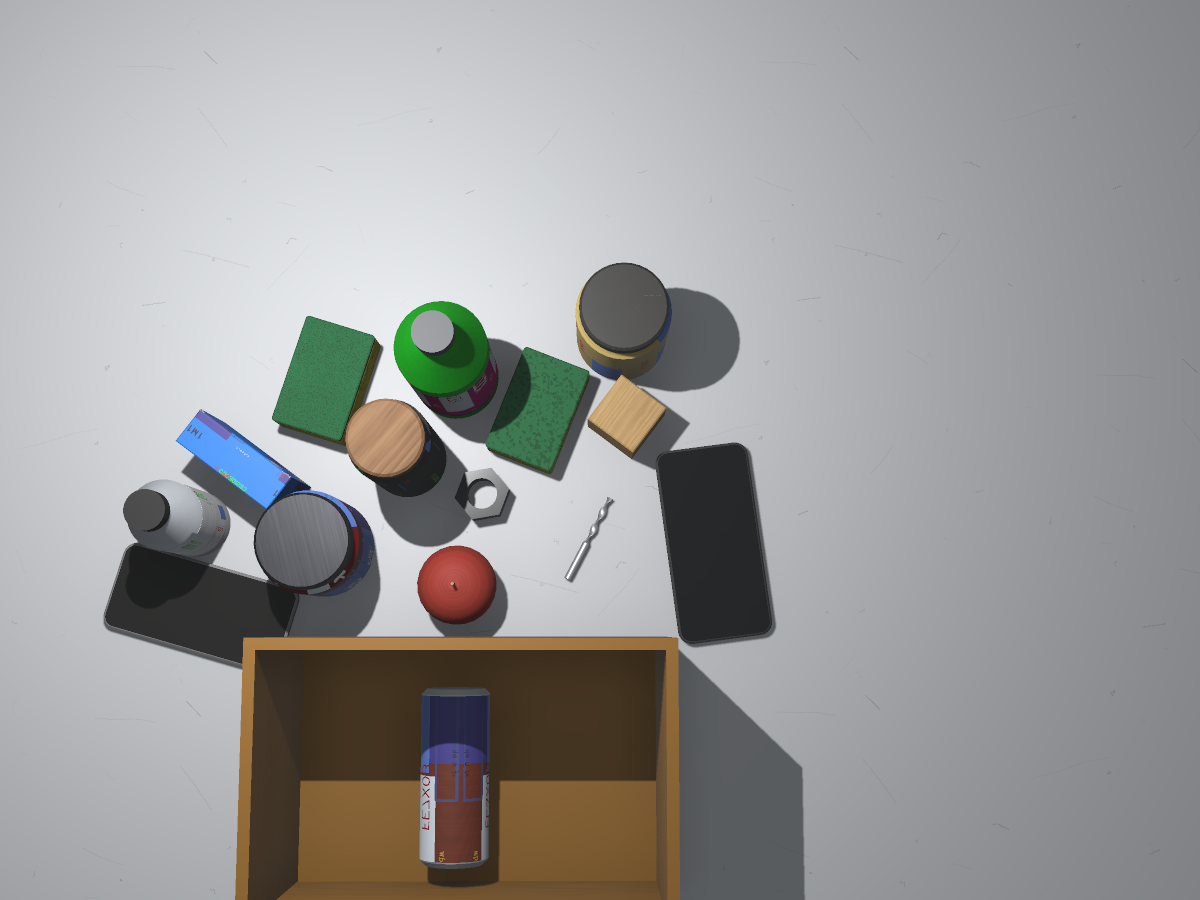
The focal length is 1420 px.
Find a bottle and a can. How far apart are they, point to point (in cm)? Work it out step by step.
Bottle: pixel (177, 518), depth ≈ 104.3 cm
Can: pixel (454, 777), depth ≈ 108.0 cm
Gap in the image plane ≈ 28.2 cm
Depth gap = 108.0 − 104.3 = 3.7 cm
Distance = √(gap in the image plane² + depth gap²) = √(28.2² + 3.7²) = 28.4 cm
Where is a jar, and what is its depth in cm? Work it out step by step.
Position in the image: (313, 544)
Opposite edges: (290, 591), (336, 499)
Apparent size = √((336 − 290)² + (591 − 499)²) = 103 px
True size ≈ 7.6 cm
Depth = focal length × true size ÷ apparent size = 1420 × 7.6 ÷ 103 = 104.8 cm
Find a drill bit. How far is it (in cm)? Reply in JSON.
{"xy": [586, 542], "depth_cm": 115.4}
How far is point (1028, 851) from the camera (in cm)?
113.1
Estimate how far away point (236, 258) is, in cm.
118.7
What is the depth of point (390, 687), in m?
1.141
